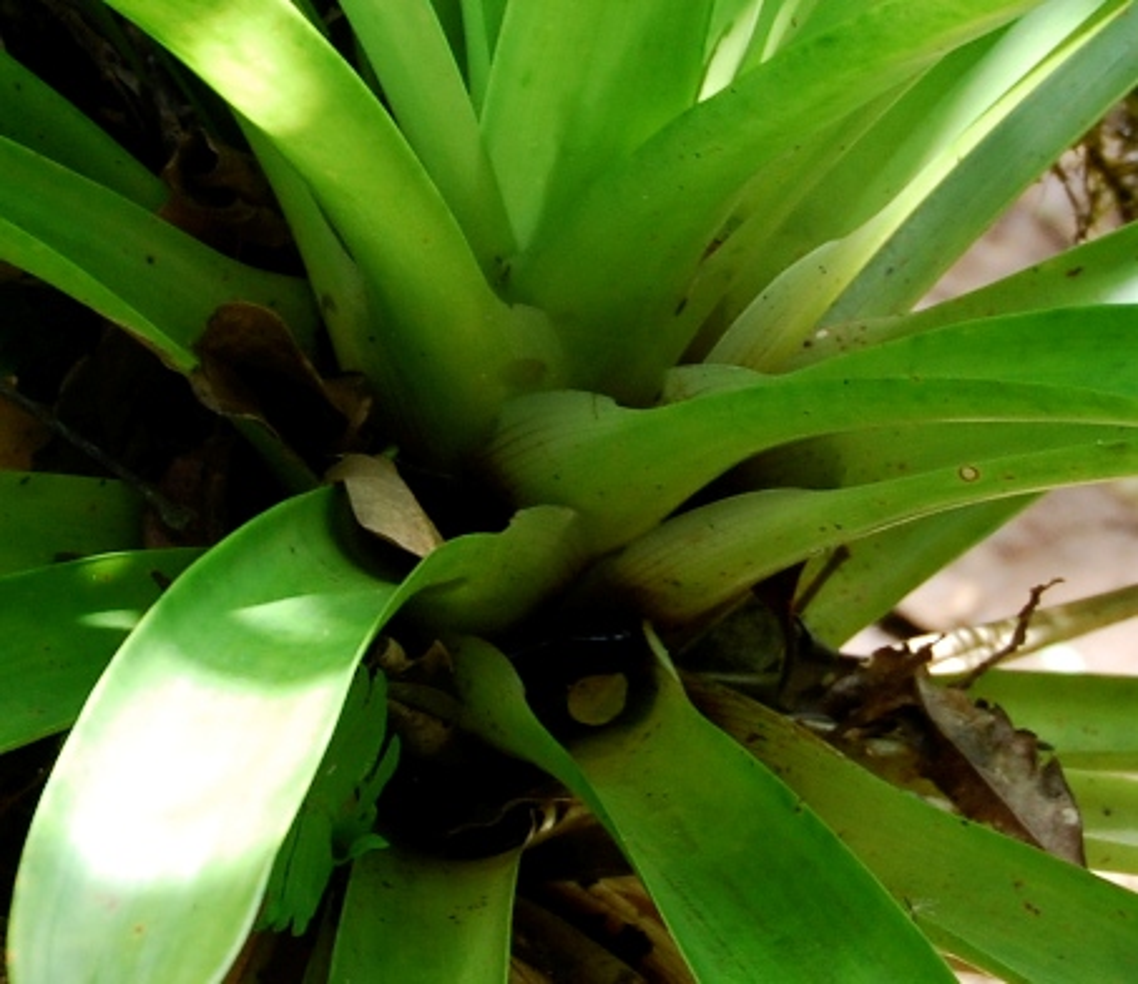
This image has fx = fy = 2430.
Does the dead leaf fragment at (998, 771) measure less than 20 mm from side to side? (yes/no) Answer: No.
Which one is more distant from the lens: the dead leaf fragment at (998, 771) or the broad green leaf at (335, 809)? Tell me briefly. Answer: The more distant is the dead leaf fragment.
